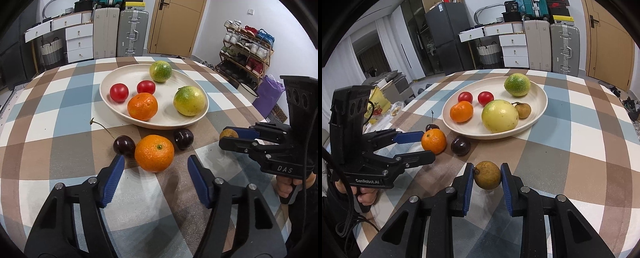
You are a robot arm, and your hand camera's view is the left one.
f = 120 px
**Can you tell how far the dark plum at (183, 138) is from the camera, in m?**
0.203 meters

**Estimate depth: the cream plate at (127, 77). Use m.**
0.335 meters

**For a two-finger grasp, how wide is the dark plum at (183, 138), in m?**
0.035 meters

**Identify whichever of the shoe rack at (246, 51) and the stemmed cherry at (124, 145) lies farther from the camera.**
The shoe rack

